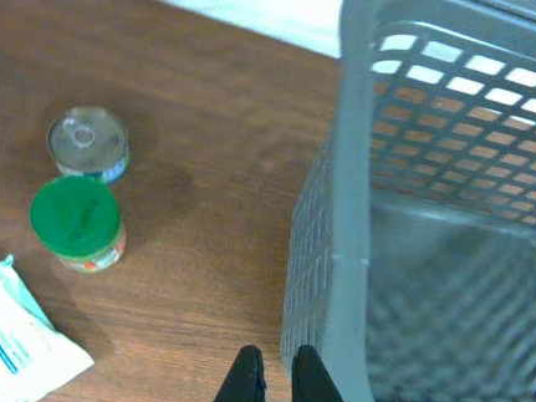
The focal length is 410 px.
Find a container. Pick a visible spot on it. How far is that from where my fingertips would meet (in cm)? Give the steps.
Where the fingertips would meet: pixel (290, 367), depth ≈ 9.5 cm
Container: pixel (76, 218), depth ≈ 33.0 cm
Forward = object depth − fingertip depth = 33.0 − 9.5 = 23.5 cm
Right of the fingertips ≈ -17.9 cm
Down from the fingertips ≈ -3.9 cm
Straight-line distance = √(forward² + right² + down²) = √(23.5² + (-17.9)² + (-3.9)²) = 29.8 cm
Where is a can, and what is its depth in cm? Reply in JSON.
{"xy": [87, 135], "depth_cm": 40.6}
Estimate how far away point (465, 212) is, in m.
0.50
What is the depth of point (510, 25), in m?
0.26
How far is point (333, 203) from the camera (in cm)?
16.8
